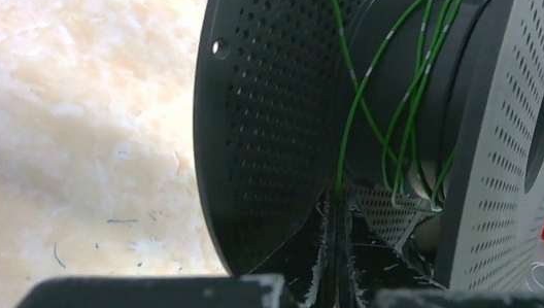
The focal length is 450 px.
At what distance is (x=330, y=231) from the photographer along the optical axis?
0.108 meters

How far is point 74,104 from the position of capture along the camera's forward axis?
16.49 inches

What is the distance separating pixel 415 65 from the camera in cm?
14.0

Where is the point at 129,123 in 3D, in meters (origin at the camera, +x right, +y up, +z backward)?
(-0.132, 0.029, -0.443)

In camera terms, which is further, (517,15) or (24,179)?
(24,179)

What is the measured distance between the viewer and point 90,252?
360 millimetres

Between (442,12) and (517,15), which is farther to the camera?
(442,12)

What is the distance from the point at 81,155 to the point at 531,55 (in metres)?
0.375

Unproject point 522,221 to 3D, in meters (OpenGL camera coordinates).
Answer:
(0.085, -0.023, -0.141)

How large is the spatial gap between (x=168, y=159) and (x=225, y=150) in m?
0.337

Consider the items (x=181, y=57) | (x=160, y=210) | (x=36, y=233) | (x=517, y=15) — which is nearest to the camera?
(x=517, y=15)

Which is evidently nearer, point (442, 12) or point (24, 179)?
point (442, 12)

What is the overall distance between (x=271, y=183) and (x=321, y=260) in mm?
52

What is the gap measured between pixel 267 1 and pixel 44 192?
0.307 metres

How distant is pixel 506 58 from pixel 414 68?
0.065 m

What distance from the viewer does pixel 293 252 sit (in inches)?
3.62

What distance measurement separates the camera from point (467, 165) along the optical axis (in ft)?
0.252

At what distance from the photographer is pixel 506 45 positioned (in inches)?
2.92

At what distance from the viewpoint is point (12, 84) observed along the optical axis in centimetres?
39.4

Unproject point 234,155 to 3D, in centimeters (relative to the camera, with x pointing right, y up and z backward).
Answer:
(-1.0, 0.0, -12.4)

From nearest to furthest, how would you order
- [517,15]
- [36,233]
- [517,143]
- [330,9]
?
[517,15] < [517,143] < [330,9] < [36,233]

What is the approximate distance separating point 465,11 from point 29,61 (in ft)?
1.274

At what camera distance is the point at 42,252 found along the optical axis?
13.41 inches
